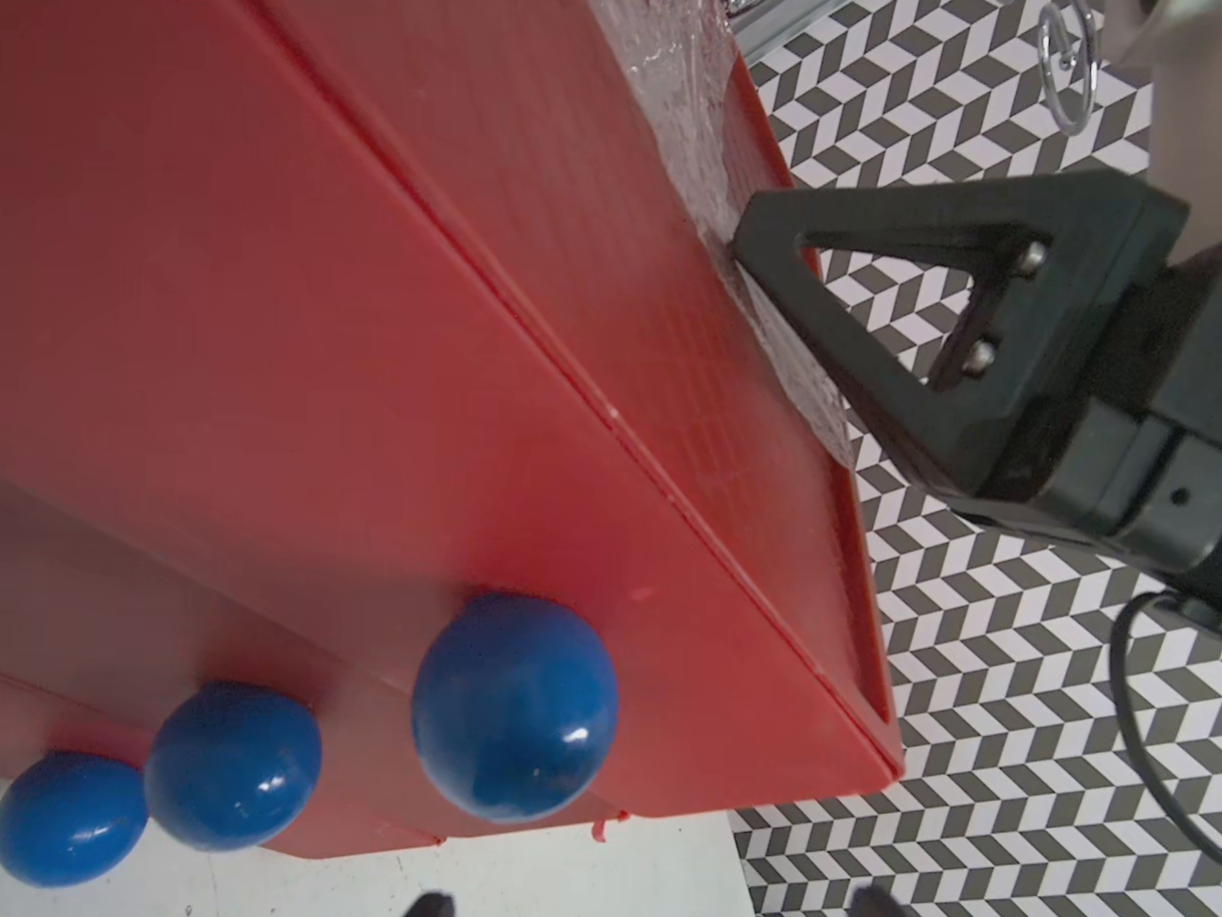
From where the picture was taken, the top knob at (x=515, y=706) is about 9 cm away.
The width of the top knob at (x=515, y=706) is 3 cm.
